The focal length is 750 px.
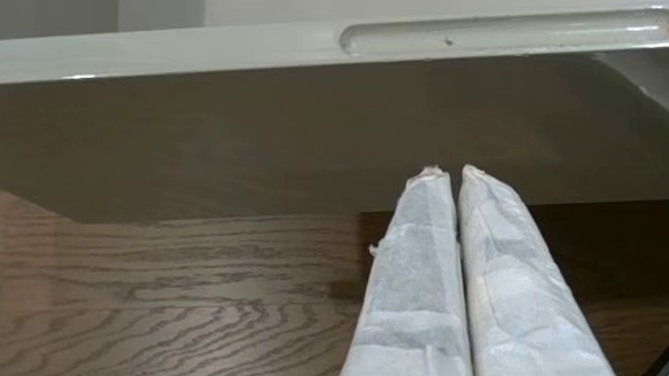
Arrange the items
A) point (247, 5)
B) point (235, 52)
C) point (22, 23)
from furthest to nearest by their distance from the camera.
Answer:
point (247, 5) > point (22, 23) > point (235, 52)

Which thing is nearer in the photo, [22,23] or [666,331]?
[22,23]

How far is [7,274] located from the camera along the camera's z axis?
2.949 ft

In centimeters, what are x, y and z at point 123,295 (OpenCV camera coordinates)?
(-24.4, 12.5, 87.5)

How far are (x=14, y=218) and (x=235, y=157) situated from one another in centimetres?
63.1

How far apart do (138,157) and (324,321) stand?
500 mm

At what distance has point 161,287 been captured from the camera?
0.873m

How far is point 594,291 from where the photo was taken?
80.8 centimetres

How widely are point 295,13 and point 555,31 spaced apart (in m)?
0.276

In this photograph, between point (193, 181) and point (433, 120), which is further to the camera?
point (193, 181)

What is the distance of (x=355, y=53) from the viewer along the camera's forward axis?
27.7cm

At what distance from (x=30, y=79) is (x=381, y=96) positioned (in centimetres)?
13.4

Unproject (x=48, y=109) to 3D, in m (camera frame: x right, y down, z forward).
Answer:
(-0.117, -0.032, 0.317)

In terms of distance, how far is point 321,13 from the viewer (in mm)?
514

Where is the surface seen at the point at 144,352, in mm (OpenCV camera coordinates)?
(-216, 188, 854)

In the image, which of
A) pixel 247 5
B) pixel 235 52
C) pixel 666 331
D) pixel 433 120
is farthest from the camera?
pixel 666 331

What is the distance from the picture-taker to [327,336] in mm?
839

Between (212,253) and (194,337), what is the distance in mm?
99

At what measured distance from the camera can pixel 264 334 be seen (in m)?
0.847

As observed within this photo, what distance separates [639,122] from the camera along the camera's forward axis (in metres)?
0.330

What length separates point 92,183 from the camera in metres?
0.424

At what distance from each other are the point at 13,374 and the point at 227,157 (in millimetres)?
622
